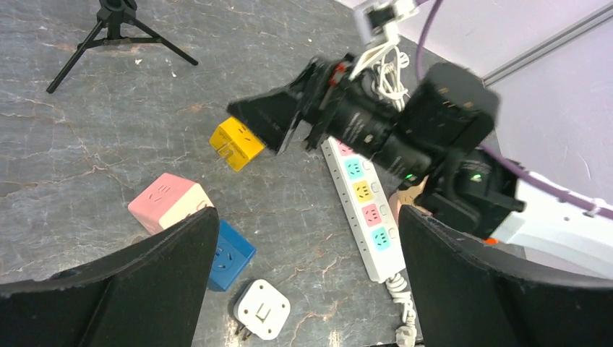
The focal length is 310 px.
Would the gripper have to move left or right to meet the plug near (x=262, y=307)?
Answer: left
The yellow cube socket near (x=235, y=142), left or right of the fingertips, and how much? I need it in cm. No need to be exact.
Answer: 9 centimetres to the left
From the tips of the fingers, how far forward along the approach axis is the plug near (x=262, y=307)? I need it in cm. No need to be exact.
Answer: 4 centimetres
Is the yellow cube socket near (x=235, y=142) beyond where the jaws end up after a 40 centimetres advance along their pointing direction? (Y/N)
Answer: N
